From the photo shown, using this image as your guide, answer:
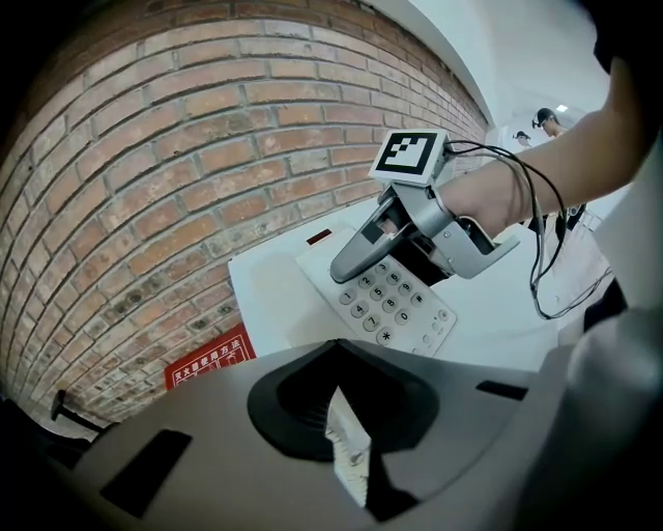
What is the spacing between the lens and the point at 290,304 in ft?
0.781

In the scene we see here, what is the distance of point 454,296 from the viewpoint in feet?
0.701

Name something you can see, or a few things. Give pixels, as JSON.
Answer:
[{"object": "phone", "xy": [404, 312]}]

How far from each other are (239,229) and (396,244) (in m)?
0.338

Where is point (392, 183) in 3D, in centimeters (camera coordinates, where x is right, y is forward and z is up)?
(5.3, 12.9, 7.3)

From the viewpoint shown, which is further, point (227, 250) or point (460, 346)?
point (227, 250)

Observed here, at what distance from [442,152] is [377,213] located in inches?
3.86

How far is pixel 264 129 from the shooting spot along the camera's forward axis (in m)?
0.252

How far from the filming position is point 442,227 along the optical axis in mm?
114

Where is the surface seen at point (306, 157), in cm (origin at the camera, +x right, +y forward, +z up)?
(-6.7, 33.9, 26.0)

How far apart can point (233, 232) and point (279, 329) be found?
0.252 meters

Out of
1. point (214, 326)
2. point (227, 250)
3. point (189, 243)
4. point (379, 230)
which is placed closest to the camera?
point (379, 230)

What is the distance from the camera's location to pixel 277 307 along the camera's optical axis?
23.3cm

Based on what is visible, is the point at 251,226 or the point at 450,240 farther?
the point at 251,226

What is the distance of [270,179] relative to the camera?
0.319 meters

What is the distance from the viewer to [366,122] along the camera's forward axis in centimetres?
37.5

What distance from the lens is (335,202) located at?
1.511 ft

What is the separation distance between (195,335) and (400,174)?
0.605 metres
